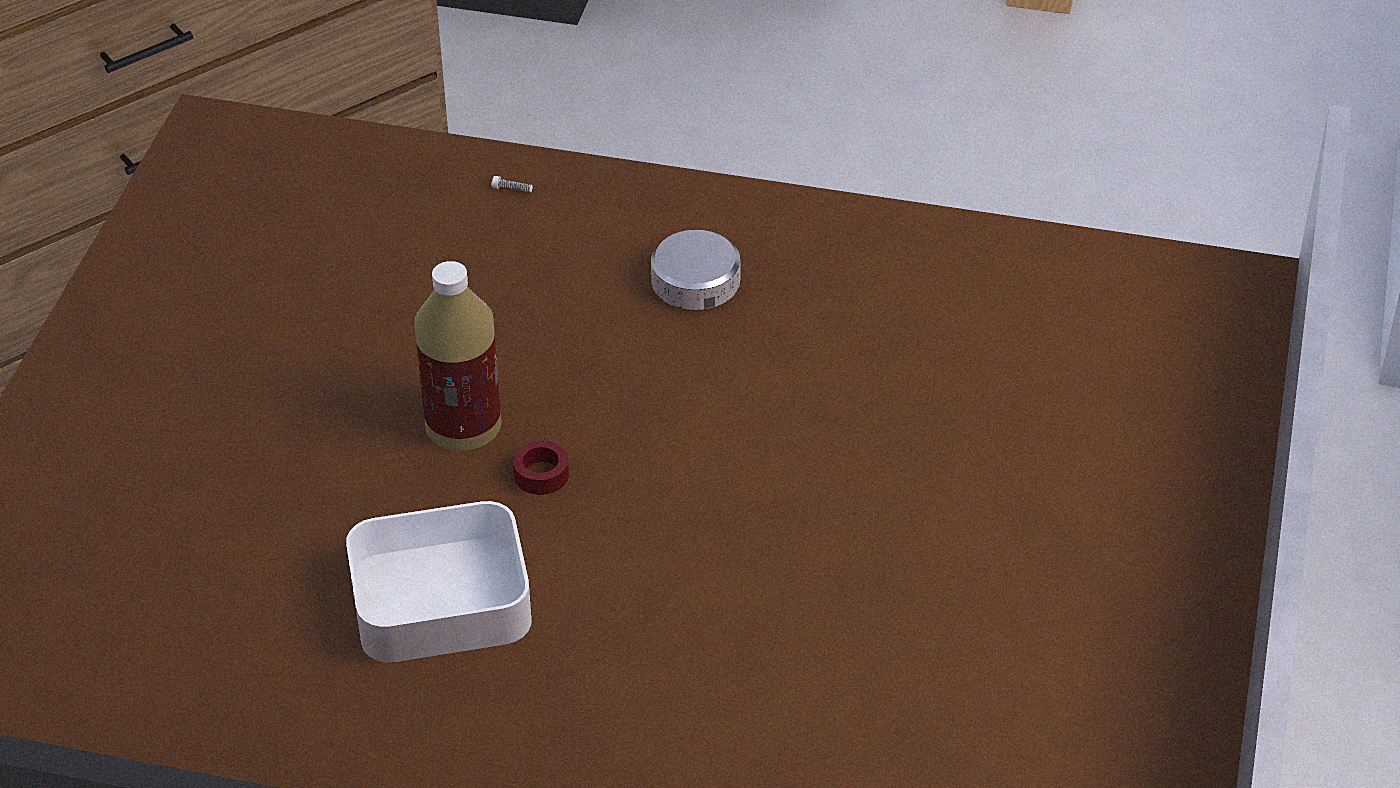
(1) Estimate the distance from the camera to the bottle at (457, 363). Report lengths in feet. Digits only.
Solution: 7.8
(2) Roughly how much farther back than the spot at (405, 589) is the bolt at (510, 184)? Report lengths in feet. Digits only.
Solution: 1.2
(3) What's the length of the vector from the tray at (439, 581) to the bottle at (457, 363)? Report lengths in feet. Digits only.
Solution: 0.6
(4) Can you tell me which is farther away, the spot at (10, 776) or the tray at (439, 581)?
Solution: tray at (439, 581)
